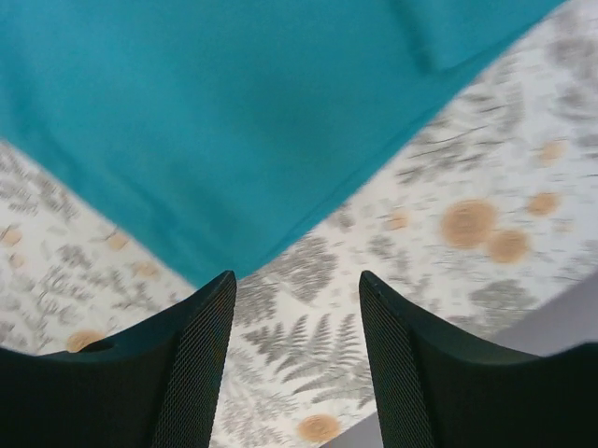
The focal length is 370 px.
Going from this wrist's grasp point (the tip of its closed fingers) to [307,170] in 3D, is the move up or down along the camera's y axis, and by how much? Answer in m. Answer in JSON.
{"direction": "up", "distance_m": 0.056}

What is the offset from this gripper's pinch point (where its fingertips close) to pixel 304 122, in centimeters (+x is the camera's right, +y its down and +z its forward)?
(0.4, -8.3, 7.4)

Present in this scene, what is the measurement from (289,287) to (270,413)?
142mm

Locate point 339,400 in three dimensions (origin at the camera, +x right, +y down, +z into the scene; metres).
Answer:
(0.037, 0.159, 0.337)

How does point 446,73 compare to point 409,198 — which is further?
point 409,198

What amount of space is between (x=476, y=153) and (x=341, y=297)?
0.460ft

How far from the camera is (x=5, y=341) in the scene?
0.28m

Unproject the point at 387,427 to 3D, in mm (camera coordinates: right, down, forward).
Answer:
(24, 55, 100)

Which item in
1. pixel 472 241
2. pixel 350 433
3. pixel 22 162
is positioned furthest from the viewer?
pixel 350 433

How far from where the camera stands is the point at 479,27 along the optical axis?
8.12 inches

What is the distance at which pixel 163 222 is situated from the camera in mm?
245

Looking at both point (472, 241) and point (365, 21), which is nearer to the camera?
point (365, 21)

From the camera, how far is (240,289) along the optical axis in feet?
0.90

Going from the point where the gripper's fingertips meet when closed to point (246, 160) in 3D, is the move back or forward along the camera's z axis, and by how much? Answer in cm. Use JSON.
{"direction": "forward", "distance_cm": 8.1}

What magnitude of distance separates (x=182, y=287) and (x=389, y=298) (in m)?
0.20

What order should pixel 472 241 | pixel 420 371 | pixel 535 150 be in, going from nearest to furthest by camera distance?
pixel 420 371, pixel 535 150, pixel 472 241

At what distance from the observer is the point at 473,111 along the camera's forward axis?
0.749 ft

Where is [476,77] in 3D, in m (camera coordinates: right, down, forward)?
(0.106, -0.091, 0.219)

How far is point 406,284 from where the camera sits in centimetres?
28.3

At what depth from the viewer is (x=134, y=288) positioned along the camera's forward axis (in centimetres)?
26.8

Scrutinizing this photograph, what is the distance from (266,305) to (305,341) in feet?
0.16

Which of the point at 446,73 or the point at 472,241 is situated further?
the point at 472,241

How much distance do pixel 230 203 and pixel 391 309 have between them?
0.17 metres

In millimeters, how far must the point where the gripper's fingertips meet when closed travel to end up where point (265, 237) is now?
108

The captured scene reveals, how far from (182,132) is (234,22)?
0.07m

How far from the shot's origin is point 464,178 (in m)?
0.25

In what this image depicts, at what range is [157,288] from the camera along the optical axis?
0.27 m
